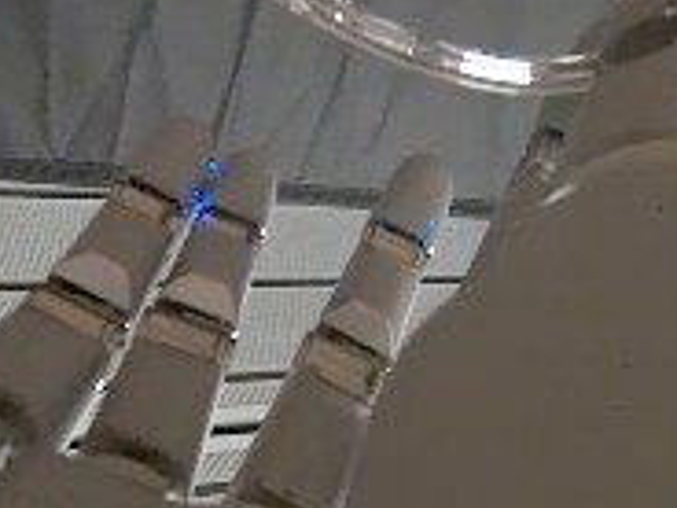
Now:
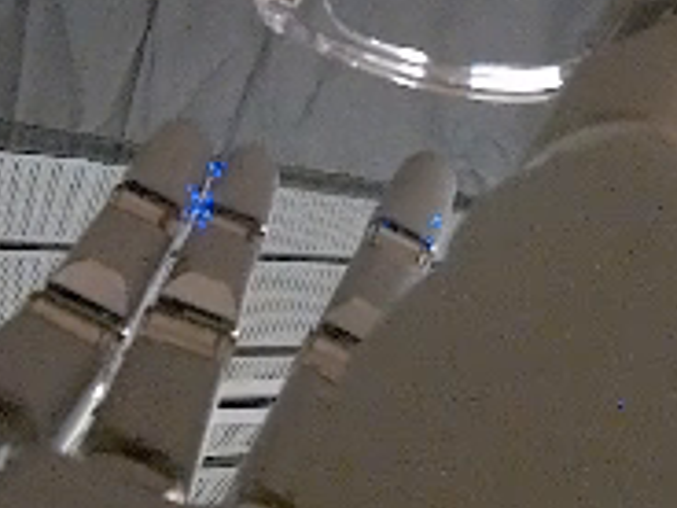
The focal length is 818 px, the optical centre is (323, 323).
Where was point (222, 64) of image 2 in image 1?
[300, 99]
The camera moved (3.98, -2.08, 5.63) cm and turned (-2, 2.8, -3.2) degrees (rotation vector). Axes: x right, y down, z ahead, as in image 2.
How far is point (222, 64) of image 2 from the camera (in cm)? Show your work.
In image 1: (300, 99)
Lens distortion: small, but non-square pixels can throw off triangulation
Depth: about 71.6 cm
